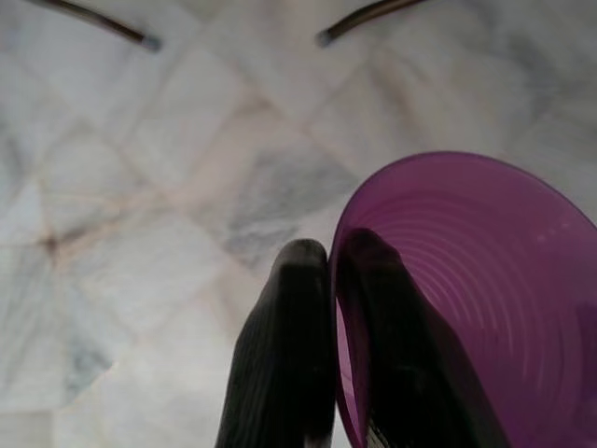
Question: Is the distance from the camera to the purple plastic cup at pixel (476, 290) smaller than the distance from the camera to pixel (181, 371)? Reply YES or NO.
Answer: YES

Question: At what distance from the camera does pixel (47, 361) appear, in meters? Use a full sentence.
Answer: The estimated depth of pixel (47, 361) from the camera is 0.733 m.

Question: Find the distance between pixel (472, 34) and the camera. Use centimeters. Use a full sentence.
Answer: In this image, the depth of pixel (472, 34) is roughly 75.7 cm.

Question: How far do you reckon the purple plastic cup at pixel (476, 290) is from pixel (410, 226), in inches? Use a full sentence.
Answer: In the real scene, the purple plastic cup at pixel (476, 290) and pixel (410, 226) are separated by 1.3 in, point to point.

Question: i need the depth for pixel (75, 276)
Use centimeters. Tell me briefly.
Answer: Pixel (75, 276) is at a depth of 73.7 cm.

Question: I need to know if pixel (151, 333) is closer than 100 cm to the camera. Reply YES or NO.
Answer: YES

